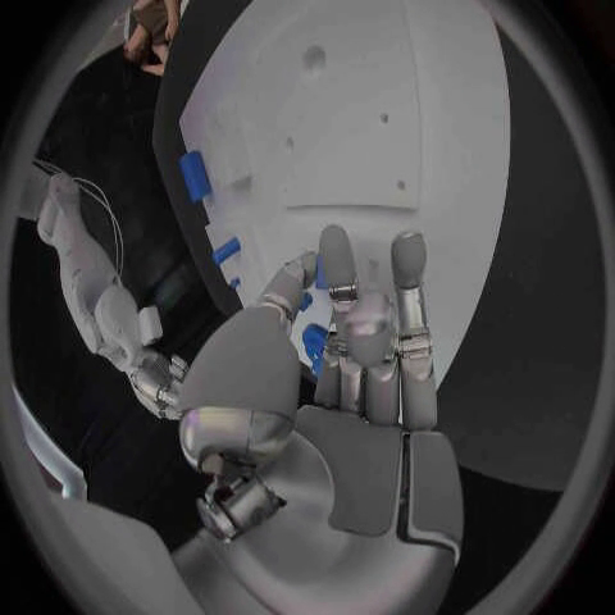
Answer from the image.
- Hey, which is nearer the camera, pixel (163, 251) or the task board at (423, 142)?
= task board at (423, 142)
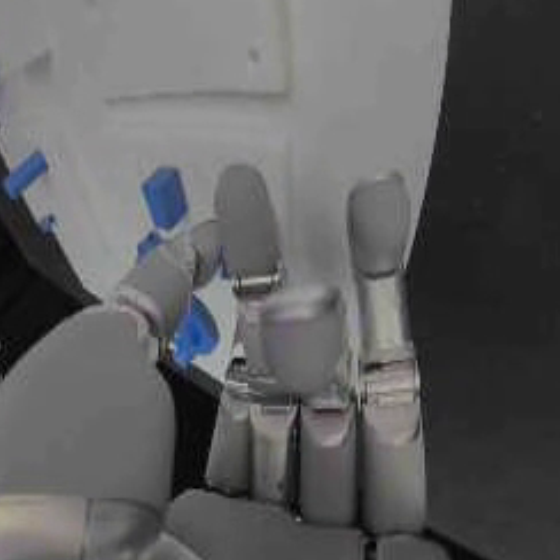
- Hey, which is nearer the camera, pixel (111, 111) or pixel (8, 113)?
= pixel (111, 111)
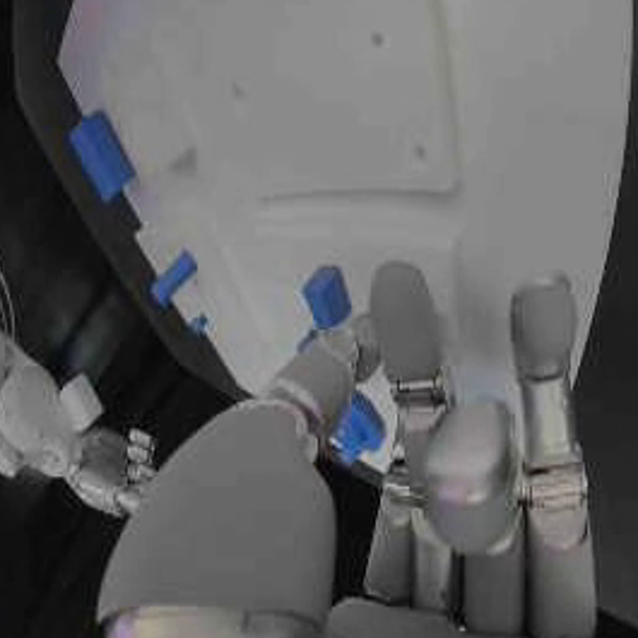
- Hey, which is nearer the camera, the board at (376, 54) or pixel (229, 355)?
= board at (376, 54)
